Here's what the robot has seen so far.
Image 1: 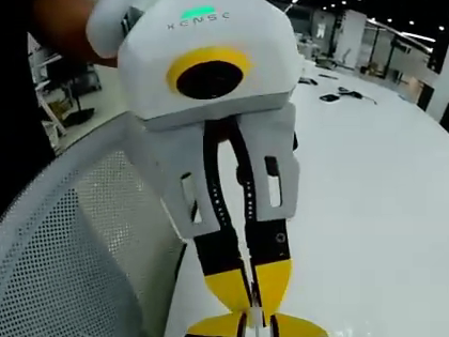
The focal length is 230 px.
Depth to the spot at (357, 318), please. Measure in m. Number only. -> 0.181
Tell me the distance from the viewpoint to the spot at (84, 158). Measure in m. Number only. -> 0.203
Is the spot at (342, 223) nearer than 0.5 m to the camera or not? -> Yes
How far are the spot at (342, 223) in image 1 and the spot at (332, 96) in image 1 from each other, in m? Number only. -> 0.646
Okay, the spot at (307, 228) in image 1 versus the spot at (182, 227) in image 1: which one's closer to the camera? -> spot at (182, 227) in image 1
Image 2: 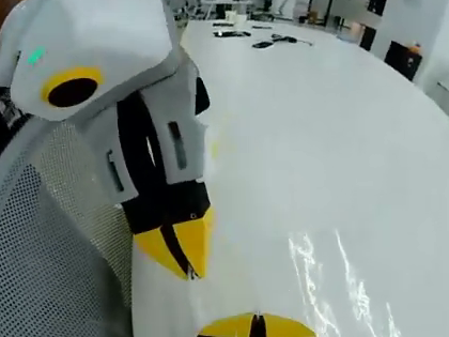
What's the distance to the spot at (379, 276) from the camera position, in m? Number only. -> 0.204
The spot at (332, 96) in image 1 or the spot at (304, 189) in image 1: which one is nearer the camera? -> spot at (304, 189) in image 1
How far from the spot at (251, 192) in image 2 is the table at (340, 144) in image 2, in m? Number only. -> 0.210
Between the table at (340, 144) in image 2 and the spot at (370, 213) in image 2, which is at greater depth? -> table at (340, 144) in image 2
